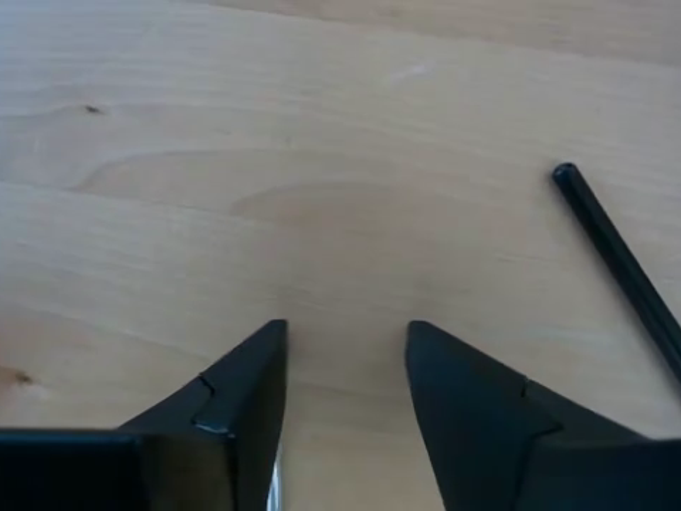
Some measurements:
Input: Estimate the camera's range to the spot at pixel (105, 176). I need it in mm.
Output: Its depth is about 90 mm.
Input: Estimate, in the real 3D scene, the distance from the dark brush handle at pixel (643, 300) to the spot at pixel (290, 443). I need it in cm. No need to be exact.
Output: Roughly 8 cm in a straight line.
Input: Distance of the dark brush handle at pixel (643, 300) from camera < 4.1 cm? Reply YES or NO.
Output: NO
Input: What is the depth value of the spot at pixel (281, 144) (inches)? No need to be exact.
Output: It's about 4 in away.
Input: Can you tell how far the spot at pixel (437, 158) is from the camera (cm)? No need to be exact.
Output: Approximately 9 cm.
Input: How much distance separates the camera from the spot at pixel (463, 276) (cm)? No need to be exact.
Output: Close to 9 cm.
